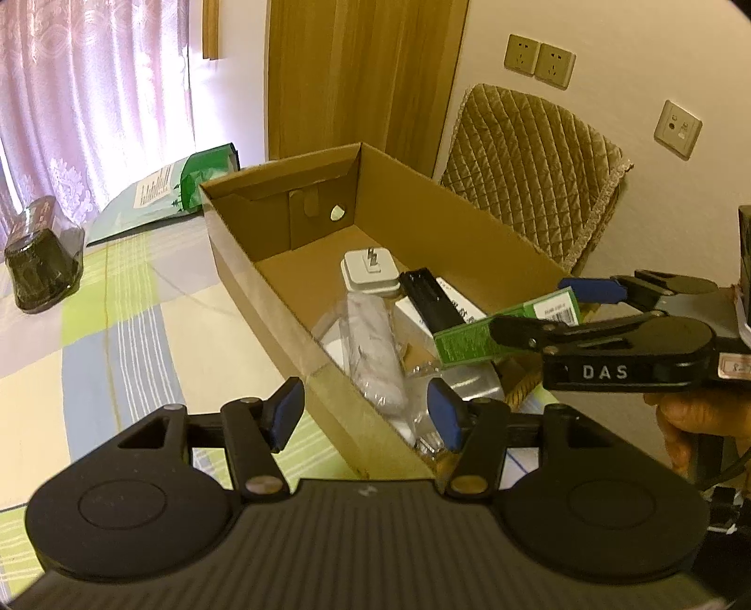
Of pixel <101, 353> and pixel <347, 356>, pixel <101, 353> is lower.
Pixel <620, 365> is 19.9 cm above the table.
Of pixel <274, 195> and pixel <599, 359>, pixel <599, 359> is higher.
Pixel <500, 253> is 10.6 cm above the table.
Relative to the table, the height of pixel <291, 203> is 7.2 cm.
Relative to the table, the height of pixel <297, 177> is 10.4 cm.
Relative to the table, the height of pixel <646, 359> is 20.8 cm.
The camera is 28.6 cm above the table.
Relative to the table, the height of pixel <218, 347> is 0.0 cm.
